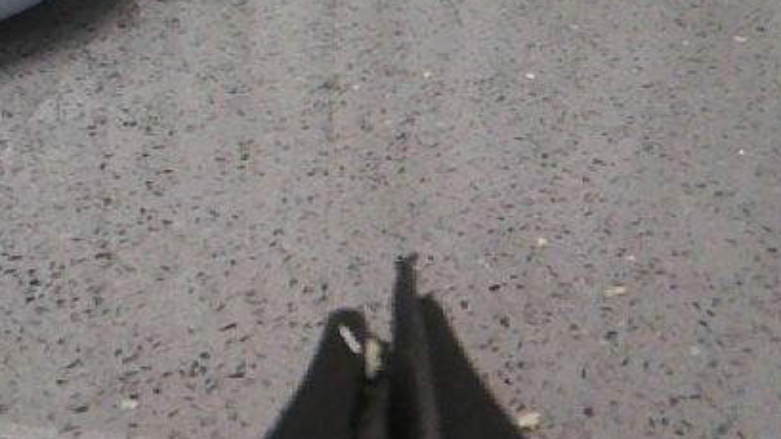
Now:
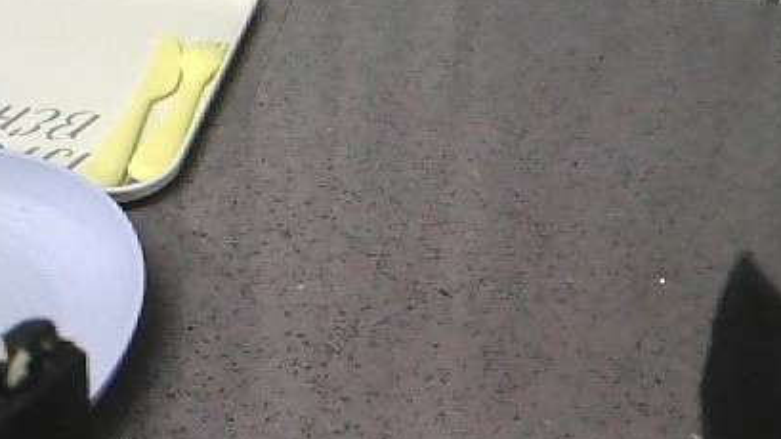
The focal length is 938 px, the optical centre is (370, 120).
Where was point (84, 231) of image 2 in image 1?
out of view
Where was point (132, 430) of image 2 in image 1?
[119, 19]
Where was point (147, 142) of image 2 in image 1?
out of view
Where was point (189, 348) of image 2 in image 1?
out of view
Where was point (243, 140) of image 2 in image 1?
out of view
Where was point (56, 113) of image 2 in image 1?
out of view
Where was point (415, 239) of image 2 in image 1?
out of view
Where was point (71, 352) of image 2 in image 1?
on the gripper
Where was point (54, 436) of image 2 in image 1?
on the gripper
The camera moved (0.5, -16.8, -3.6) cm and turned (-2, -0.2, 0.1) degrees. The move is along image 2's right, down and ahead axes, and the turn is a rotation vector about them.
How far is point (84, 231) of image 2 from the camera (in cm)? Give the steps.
Match in image 1: out of view, so can't triangulate
Estimated depth ≈ 43.8 cm
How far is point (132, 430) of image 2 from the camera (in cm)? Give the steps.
Match in image 1: (119, 19)
Lens distortion: small
Corrected for the turn = (119, 19) rotated by (2, 0.2, -0.1) degrees = (121, -14)
Parallax in y = -14 - 430 = -444 px
Pixels from centre = -14 - 120 = -134 px
Depth = (focal length × move down - pixels from centre × move ahead) / parallax = (938 × (-16.8) - (-134) × (-3.6)) / (-444) = (-15758.4 - 482.4) / (-444) = -16240.8 / (-444) = 36.6 cm
